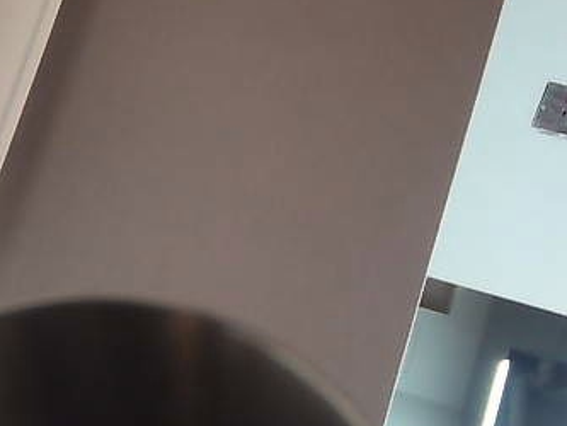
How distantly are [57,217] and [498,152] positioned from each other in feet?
5.764

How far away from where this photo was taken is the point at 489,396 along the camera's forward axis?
11.891ft

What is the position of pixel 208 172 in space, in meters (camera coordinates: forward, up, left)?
(0.535, 0.028, 0.052)

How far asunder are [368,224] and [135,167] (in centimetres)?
16.5

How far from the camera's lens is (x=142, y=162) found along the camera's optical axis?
21.20 inches

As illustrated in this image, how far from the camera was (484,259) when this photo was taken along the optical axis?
2244mm

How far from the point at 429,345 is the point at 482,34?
10.819ft

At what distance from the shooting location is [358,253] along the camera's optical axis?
517mm

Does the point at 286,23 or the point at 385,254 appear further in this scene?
the point at 286,23

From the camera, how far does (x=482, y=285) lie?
2269 mm

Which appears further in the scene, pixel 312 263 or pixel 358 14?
pixel 358 14

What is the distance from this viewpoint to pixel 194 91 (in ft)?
1.805

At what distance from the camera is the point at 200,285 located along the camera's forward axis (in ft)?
1.690

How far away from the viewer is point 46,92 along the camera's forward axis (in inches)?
21.81

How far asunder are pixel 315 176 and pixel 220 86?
94mm

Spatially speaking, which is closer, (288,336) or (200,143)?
(288,336)

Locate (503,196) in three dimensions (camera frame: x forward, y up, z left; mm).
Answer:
(2164, 41, -592)

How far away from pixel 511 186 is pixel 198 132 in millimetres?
1741

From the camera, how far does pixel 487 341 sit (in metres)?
3.636

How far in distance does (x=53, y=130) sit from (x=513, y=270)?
188.7 cm

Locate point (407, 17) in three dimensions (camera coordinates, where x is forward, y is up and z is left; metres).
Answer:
(0.556, 0.134, -0.085)
